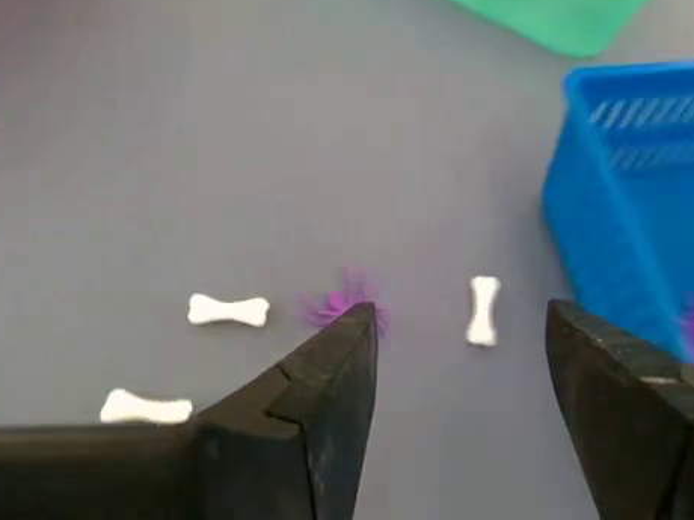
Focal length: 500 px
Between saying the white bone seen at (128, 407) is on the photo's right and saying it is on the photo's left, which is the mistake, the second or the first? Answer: the first
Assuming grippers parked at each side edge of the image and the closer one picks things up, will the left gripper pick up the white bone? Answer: yes
